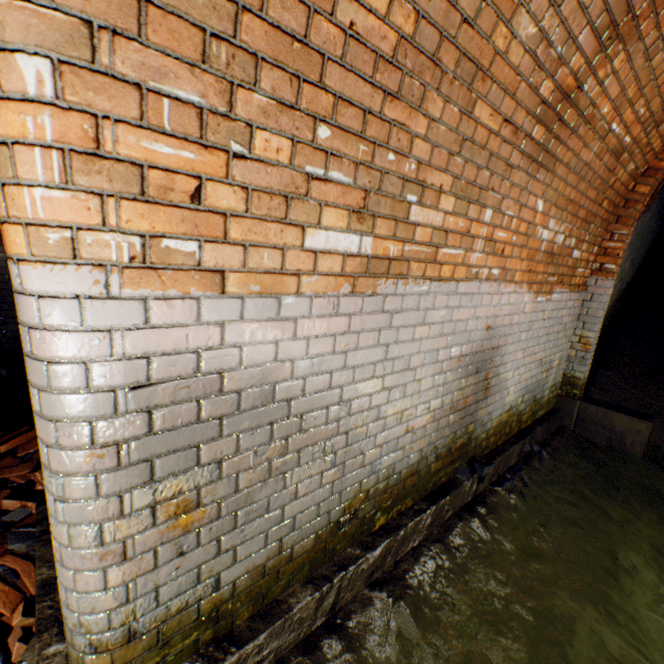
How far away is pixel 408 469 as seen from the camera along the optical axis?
2.30 m

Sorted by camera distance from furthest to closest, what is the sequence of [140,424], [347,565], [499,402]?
[499,402], [347,565], [140,424]

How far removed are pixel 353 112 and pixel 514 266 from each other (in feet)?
6.40

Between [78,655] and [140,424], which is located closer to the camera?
[140,424]

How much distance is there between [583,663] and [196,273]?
312cm

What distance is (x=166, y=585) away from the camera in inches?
50.4

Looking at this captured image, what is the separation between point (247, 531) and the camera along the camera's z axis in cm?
148

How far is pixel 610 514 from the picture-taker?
130 inches

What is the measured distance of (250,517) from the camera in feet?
4.84

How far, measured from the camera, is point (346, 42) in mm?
1151

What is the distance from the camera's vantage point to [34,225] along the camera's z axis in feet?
2.77

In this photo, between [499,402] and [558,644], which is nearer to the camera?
[558,644]

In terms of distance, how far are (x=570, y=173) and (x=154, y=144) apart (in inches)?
123

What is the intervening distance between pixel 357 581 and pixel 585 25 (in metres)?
3.39

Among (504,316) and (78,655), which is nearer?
(78,655)

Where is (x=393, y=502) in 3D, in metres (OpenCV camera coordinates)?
(0.42, 1.17, 2.28)

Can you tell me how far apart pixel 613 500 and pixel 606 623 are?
5.43 feet

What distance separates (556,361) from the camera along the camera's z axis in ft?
13.5

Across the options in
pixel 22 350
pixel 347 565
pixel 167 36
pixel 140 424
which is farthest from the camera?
pixel 22 350

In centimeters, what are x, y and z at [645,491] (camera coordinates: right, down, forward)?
(356, 181, 377)

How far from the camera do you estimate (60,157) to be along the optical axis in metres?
0.81

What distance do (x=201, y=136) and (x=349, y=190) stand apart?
2.00ft

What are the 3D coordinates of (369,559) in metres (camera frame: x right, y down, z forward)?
(0.23, 1.39, 2.02)
